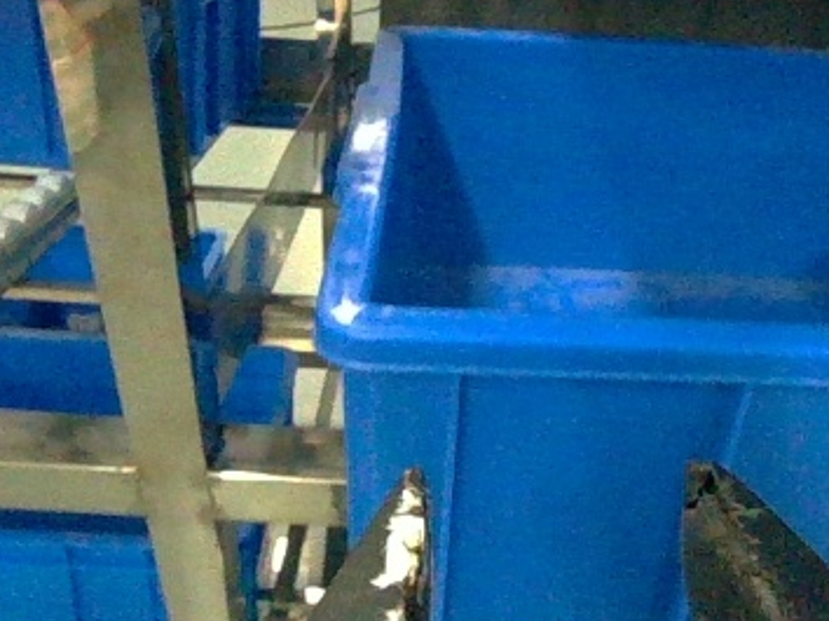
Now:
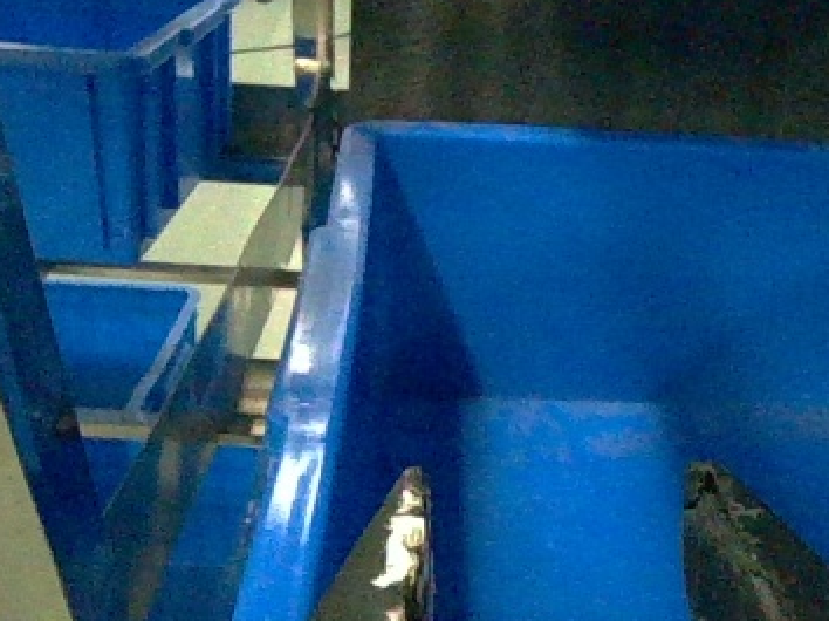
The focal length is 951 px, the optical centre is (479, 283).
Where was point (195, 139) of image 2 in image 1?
[232, 79]
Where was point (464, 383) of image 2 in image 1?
[477, 252]
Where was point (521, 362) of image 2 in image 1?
[519, 233]
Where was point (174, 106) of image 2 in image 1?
[217, 45]
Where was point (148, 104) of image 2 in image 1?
[199, 36]
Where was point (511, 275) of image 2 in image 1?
[511, 156]
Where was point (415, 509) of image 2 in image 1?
on the gripper
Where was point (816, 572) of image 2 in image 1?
on the gripper
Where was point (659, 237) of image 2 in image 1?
[632, 123]
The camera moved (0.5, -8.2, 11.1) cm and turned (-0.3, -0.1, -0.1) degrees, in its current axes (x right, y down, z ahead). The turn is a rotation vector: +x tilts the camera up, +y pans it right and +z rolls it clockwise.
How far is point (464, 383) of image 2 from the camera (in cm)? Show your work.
Match in image 1: (477, 252)
Lens distortion: small
With the camera's turn undone = (477, 252) rotated by (0.3, 0.1, 0.1) degrees = (479, 247)
Shift in y = 247 − 383 = -136 px
Pixels from centre = 247 − 283 = -36 px
Depth = (focal length × move down − pixels from centre × move ahead) ÷ shift = (951 × (-8.2) − (-36) × 11.1) ÷ (-136) = (-7798.2 − (-399.6)) ÷ (-136) = -7398.6 ÷ (-136) = 54.4 cm
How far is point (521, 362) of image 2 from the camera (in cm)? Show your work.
Match in image 1: (519, 233)
Lens distortion: small
With the camera's turn undone = (519, 233) rotated by (0.3, 0.1, 0.1) degrees = (521, 228)
Shift in y = 228 − 362 = -134 px
Pixels from centre = 228 − 283 = -55 px
Depth = (focal length × move down − pixels from centre × move ahead) ÷ shift = (951 × (-8.2) − (-55) × 11.1) ÷ (-134) = (-7798.2 − (-610.5)) ÷ (-134) = -7187.7 ÷ (-134) = 53.6 cm
